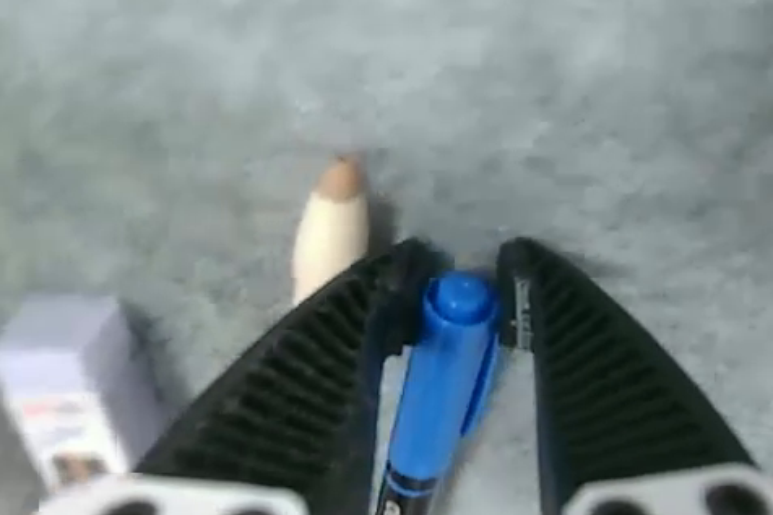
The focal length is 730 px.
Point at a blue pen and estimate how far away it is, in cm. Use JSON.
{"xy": [434, 393], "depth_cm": 12.0}
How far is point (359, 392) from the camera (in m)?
0.095
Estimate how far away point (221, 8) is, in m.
0.102
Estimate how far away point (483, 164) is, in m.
0.112
